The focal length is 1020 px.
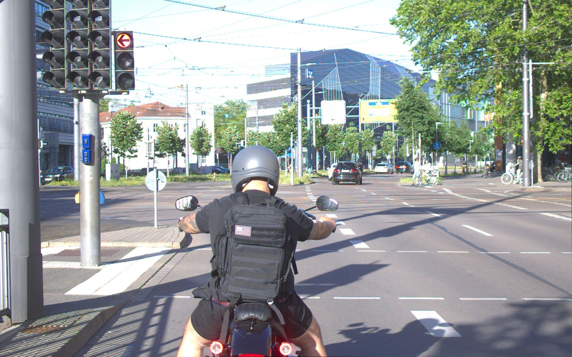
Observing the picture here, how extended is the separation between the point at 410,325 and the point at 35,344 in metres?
3.54

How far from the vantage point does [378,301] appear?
11145mm

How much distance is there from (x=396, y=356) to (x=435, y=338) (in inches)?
37.8

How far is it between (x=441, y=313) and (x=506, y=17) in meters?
53.7

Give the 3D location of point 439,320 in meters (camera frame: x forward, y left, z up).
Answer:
(9.92, -1.51, -1.41)

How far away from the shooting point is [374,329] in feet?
30.3

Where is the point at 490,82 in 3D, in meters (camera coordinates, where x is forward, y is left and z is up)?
(64.83, -13.09, 5.84)

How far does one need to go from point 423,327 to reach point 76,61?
6577 millimetres

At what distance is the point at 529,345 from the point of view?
8.62 metres

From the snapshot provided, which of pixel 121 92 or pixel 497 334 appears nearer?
pixel 497 334

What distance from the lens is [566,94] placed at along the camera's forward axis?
63509mm

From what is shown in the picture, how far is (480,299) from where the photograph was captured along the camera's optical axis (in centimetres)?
1139

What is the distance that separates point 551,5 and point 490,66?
5.74 m

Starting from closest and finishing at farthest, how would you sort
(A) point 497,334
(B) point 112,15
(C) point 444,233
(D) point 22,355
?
(D) point 22,355
(A) point 497,334
(B) point 112,15
(C) point 444,233

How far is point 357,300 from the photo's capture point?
11133 millimetres

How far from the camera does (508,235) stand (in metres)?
20.9

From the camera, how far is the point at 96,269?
1377cm

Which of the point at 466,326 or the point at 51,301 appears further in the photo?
the point at 51,301

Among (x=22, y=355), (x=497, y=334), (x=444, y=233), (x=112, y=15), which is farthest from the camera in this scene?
(x=444, y=233)

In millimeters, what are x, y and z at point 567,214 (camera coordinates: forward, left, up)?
(28081, -7806, -1089)

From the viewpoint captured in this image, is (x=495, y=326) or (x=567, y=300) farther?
(x=567, y=300)

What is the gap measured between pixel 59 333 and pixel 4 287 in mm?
580

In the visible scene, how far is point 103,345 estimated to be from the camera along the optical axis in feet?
27.5
